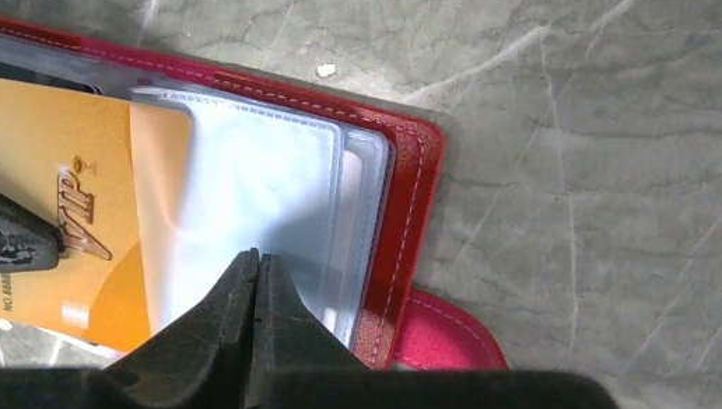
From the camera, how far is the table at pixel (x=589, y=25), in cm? 11.7
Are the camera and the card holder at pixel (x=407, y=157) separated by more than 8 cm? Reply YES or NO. YES
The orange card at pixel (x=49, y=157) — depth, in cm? 14.7
